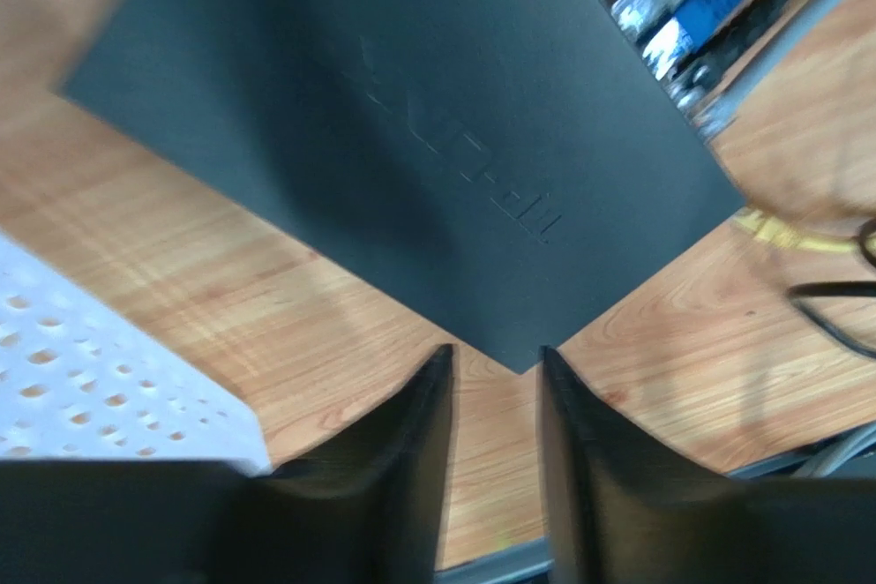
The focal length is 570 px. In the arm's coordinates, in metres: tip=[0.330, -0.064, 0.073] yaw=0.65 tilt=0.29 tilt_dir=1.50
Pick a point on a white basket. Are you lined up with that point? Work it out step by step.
White basket: at (105, 398)
Where the gripper would land: (470, 262)
Error right in the picture ≈ -0.134 m
Error up in the picture ≈ -0.050 m
Picture right, in the arm's axes = (cos(yaw), sin(yaw)) = (cos(0.65), sin(0.65)) = (0.796, 0.605)
Picture up, in the arm's axes = (-sin(yaw), cos(yaw)) = (-0.605, 0.796)
Move = error right × picture right + error up × picture up = -0.134 × (0.796, 0.605) + (-0.050) × (-0.605, 0.796) = (-0.076, -0.121) m
Goal = tip + move = (0.330, -0.064) + (-0.076, -0.121) = (0.254, -0.185) m
Length of the move = √((-0.076)² + (-0.121)²) = 0.143 m
Lined up (within 0.02 m)? 0.143 ≥ 0.02, so no
